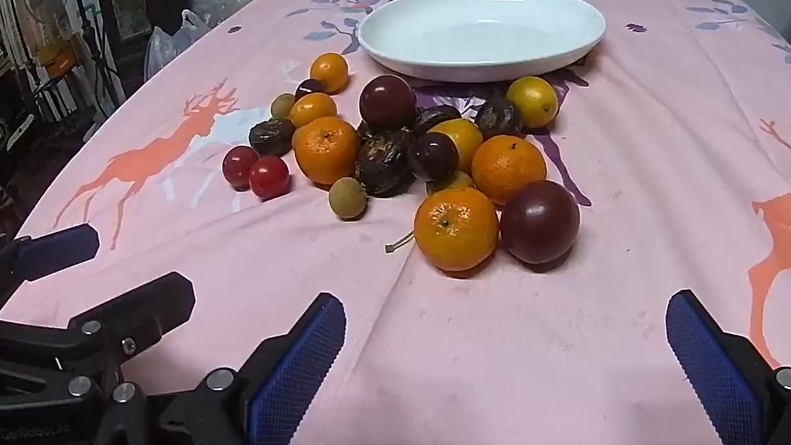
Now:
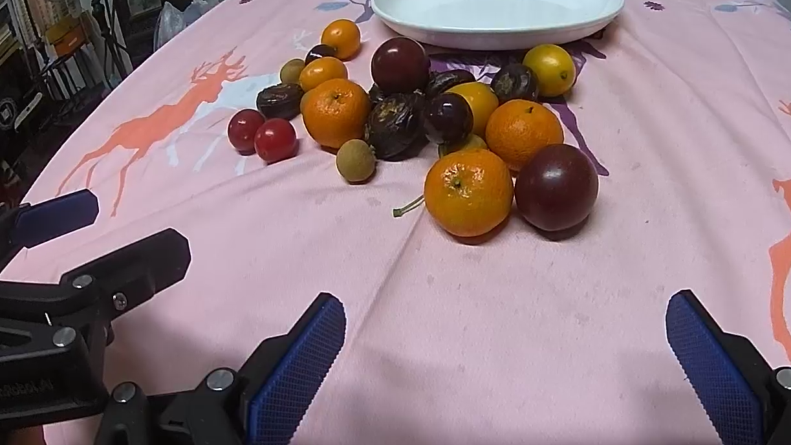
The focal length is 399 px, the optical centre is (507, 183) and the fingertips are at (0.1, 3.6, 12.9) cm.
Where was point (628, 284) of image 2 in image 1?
[611, 312]
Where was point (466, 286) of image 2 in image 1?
[456, 319]
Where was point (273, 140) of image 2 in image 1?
[267, 177]
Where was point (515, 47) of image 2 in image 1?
[499, 79]
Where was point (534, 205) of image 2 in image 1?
[518, 239]
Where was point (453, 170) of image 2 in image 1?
[441, 209]
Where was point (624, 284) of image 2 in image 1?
[606, 312]
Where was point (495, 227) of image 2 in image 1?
[482, 261]
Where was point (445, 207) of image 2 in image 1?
[434, 243]
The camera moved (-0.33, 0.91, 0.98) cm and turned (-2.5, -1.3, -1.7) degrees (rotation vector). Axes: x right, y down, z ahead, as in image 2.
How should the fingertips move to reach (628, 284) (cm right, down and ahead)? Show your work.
Same point in image 1: (611, 312)
Lens distortion: too large to triangulate
Depth ≈ 17.4 cm
Right of the camera ≈ 5.6 cm
Down from the camera ≈ 4.7 cm
From the fingertips = (right, down, depth) − fingertips = (5.6, 4.7, 17.4) − (0.1, 3.6, 12.9) = (5.5, 1.1, 4.5) cm
Is that point where the fingertips would close? no
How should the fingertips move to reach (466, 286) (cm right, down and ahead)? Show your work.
Same point in image 1: (456, 319)
Lens distortion: too large to triangulate
Depth ≈ 17.5 cm
Right of the camera ≈ -1.8 cm
Down from the camera ≈ 4.7 cm
From the fingertips = (right, down, depth) − fingertips = (-1.8, 4.7, 17.5) − (0.1, 3.6, 12.9) = (-1.9, 1.1, 4.6) cm
Is that point where the fingertips would close? no
